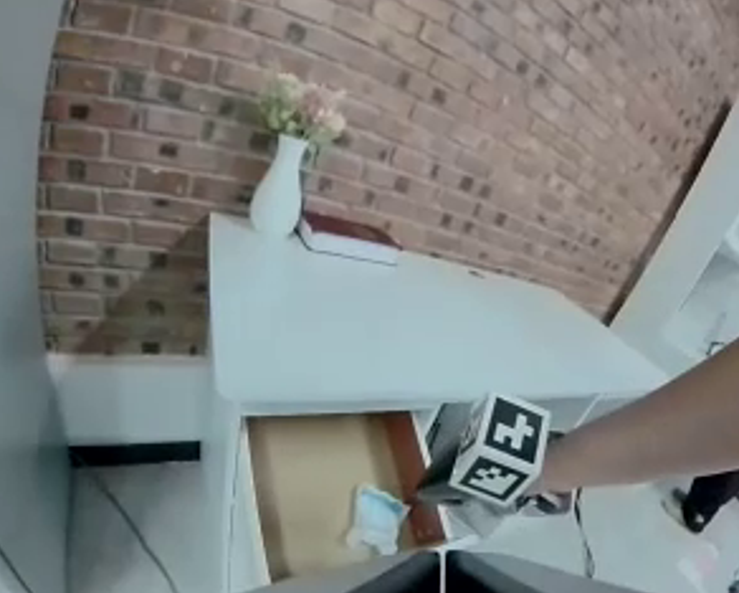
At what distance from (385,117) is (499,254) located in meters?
0.648

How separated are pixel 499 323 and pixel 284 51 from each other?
0.802 metres

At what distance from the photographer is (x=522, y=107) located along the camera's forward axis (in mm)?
1082

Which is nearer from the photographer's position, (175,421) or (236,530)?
(236,530)

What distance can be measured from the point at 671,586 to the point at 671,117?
7.036 ft

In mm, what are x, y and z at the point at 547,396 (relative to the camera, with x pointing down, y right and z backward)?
(190, 345, -669)

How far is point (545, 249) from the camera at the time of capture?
142.5cm

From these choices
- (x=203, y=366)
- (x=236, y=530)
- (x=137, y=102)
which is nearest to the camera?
(x=236, y=530)

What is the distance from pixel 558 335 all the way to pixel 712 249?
116.6 cm

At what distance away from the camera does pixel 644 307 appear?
163.7cm

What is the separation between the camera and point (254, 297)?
62.0 cm

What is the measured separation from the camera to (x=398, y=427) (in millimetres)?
694

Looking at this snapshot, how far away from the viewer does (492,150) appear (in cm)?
112.4

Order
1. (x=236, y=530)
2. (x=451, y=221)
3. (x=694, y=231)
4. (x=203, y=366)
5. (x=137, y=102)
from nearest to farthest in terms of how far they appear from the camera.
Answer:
1. (x=236, y=530)
2. (x=137, y=102)
3. (x=203, y=366)
4. (x=451, y=221)
5. (x=694, y=231)

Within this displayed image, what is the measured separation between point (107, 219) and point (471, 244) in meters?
1.040

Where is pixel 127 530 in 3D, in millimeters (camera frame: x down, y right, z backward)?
(614, -710, -895)

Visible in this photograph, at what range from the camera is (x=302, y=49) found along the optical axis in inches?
32.52

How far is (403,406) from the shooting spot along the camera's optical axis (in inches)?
21.93

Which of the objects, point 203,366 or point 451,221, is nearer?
point 203,366

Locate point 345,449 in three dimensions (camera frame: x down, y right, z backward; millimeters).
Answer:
(281, -51, -676)

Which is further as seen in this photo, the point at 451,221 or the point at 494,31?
the point at 451,221

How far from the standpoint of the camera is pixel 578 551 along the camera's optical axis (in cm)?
118.5

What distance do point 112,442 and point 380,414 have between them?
877mm
